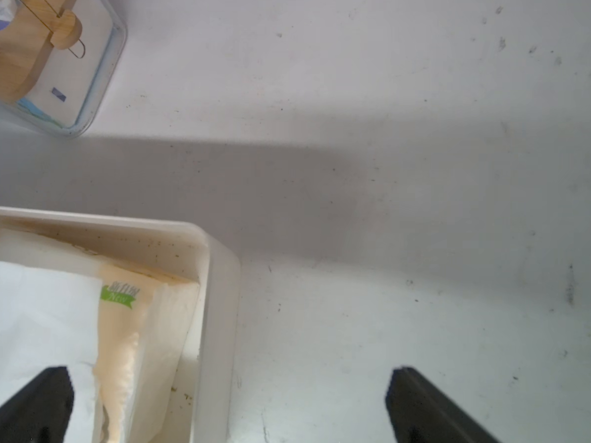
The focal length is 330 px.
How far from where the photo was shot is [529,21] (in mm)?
257

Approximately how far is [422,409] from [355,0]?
26.3 cm

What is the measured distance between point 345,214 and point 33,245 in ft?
0.623

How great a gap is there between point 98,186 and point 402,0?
26.5 cm

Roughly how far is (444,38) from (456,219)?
12.1cm

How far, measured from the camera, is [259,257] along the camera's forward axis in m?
0.229

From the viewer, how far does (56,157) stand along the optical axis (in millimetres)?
237

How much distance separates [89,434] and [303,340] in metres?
0.127

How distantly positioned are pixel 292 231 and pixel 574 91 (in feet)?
0.647

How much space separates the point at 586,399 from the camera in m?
0.222

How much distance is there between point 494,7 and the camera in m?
0.259

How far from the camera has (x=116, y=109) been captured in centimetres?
24.4

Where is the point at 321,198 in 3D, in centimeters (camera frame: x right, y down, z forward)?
(1.5, -1.5, 23.5)

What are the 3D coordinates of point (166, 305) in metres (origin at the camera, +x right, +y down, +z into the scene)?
(-0.068, 0.041, 0.169)

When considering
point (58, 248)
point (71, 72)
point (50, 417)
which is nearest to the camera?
point (50, 417)

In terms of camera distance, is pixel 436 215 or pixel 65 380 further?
pixel 436 215

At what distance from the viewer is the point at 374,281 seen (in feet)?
0.749

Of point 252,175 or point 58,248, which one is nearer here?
point 58,248

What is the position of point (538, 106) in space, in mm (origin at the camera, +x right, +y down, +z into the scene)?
(152, -71, 247)

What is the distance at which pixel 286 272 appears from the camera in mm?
228

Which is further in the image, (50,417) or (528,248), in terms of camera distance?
(528,248)

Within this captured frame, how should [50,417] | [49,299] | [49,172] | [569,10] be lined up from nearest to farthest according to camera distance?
[50,417] → [49,299] → [49,172] → [569,10]

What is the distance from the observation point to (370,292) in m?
0.227
